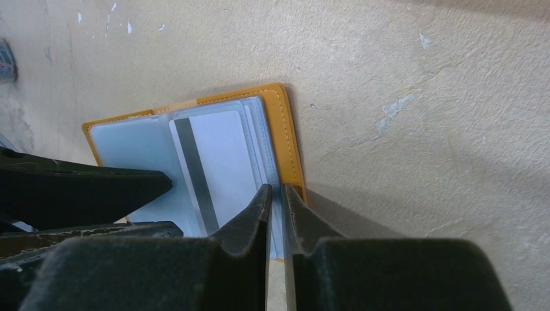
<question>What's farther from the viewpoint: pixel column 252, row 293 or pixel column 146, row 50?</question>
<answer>pixel column 146, row 50</answer>
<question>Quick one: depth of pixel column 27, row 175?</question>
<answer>14.2cm</answer>
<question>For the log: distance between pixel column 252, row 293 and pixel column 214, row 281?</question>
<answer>2.6cm</answer>
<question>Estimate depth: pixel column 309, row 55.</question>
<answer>12.9cm</answer>
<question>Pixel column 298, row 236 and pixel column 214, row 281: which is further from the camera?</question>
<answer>pixel column 298, row 236</answer>
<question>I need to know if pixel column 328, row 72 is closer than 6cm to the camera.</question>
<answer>nope</answer>
